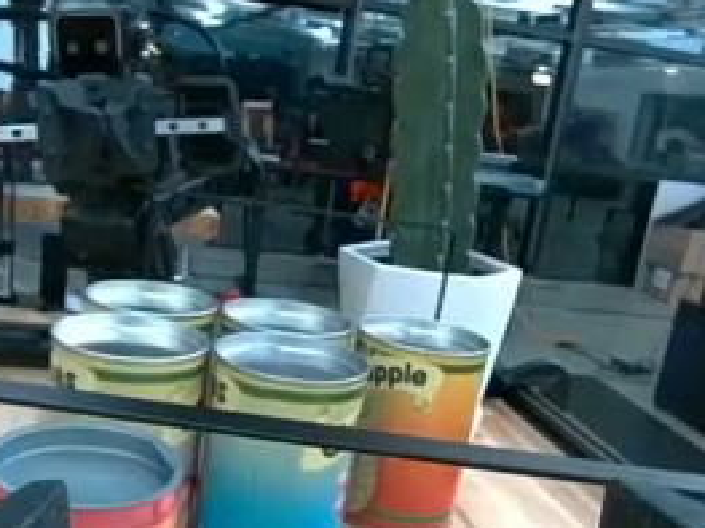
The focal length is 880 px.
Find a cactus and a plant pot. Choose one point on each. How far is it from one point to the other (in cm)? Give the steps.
Cactus: at (438, 60), depth ≈ 61.2 cm
Plant pot: at (384, 290), depth ≈ 64.0 cm
Offset across the image ≈ 16.3 cm
Depth offset = 64.0 − 61.2 = 2.8 cm
Straight-line distance = √(offset across the image² + depth offset²) = √(16.3² + 2.8²) = 16.5 cm
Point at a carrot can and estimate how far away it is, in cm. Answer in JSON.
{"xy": [427, 357], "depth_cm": 42.3}
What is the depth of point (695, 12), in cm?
492.8
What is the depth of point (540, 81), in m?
4.992
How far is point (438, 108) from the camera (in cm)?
62.0
